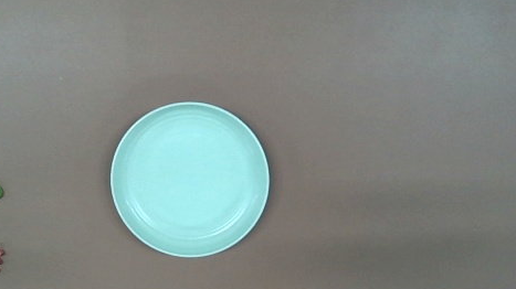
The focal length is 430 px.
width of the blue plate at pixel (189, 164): 20 centimeters
